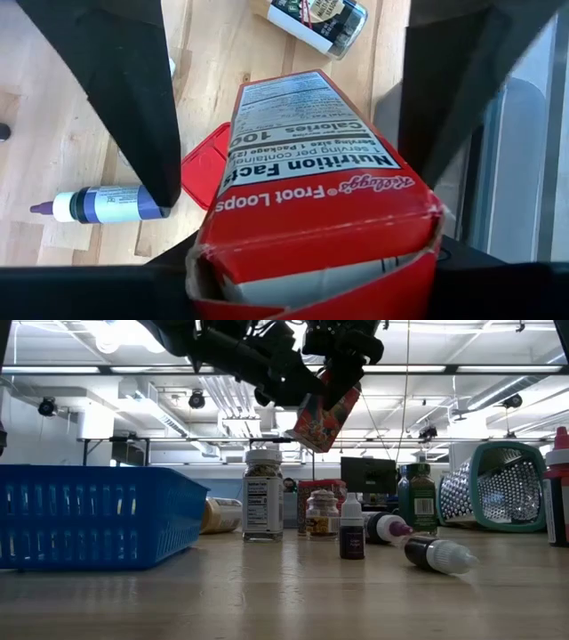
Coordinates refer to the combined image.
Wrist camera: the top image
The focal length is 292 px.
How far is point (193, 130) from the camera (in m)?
0.30
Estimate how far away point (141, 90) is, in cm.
7.3
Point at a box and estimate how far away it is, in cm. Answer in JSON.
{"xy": [310, 178], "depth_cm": 5.4}
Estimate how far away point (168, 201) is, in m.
0.09
